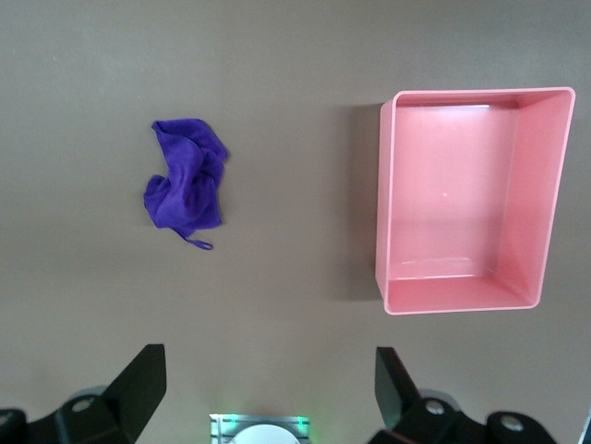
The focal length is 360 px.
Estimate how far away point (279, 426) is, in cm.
70.8
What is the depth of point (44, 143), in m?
0.555
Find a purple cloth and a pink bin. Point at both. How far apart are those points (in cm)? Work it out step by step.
Purple cloth: at (181, 199), depth ≈ 51.6 cm
Pink bin: at (471, 159), depth ≈ 58.2 cm
Offset across the image ≈ 45.8 cm
Depth offset = 58.2 − 51.6 = 6.6 cm
Straight-line distance = √(offset across the image² + depth offset²) = √(45.8² + 6.6²) = 46.3 cm
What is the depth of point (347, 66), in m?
0.538
